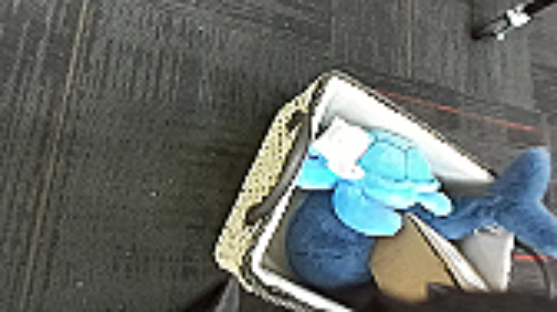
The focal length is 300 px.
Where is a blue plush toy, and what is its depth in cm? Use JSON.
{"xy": [346, 214], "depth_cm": 39.1}
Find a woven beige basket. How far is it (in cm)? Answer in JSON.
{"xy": [336, 97], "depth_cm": 41.1}
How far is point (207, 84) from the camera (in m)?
0.50
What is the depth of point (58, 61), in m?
0.42
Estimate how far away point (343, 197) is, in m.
0.40
